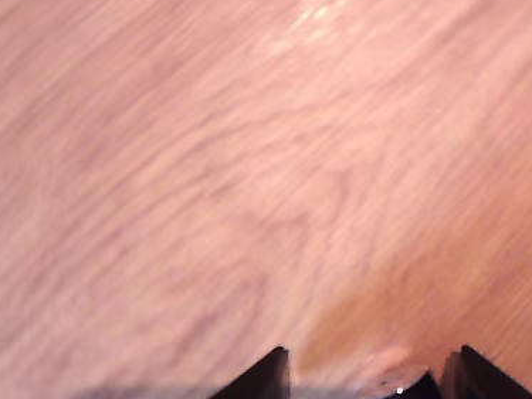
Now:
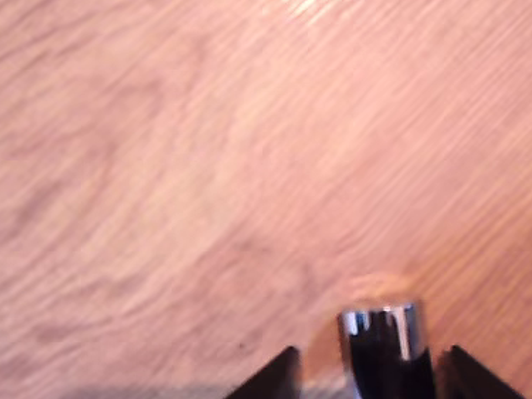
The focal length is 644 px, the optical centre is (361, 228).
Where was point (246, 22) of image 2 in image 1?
[384, 155]
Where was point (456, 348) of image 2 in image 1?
on the gripper
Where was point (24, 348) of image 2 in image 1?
out of view
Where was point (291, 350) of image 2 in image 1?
on the gripper
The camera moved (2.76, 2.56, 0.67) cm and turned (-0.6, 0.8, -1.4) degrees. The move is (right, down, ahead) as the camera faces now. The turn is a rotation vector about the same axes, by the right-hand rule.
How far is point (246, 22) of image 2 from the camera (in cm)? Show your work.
Match in image 1: (384, 155)
Lens distortion: small
With the camera's turn undone = (384, 155) rotated by (0.6, -0.8, 1.4) degrees = (377, 149)
Disparity in x = 377 - 246 = 131 px
Pixels from centre = 377 - 361 = 16 px
Depth = (focal length · move right - pixels from centre · move ahead) / disparity = (644 · 2.76 - 16 · 0.67) / 131 = (1777.44 - 10.72) / 131 = 1766.72 / 131 = 13.5 cm
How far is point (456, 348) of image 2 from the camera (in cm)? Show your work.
Match in image 1: it moves with the camera, so can't triangulate
Depth by eye ≈ 12.9 cm
